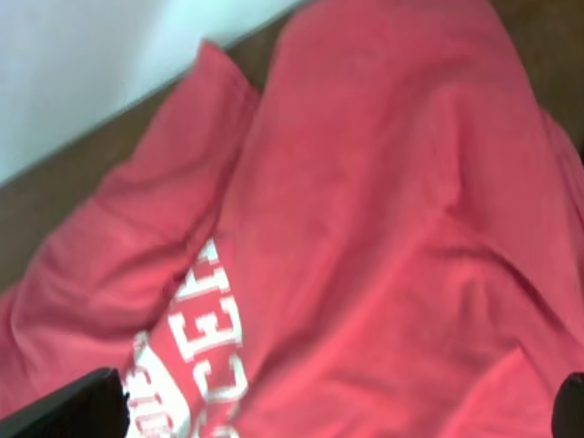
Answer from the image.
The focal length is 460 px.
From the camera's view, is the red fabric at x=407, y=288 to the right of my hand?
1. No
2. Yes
2
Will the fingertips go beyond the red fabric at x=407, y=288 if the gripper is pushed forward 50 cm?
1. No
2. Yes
2
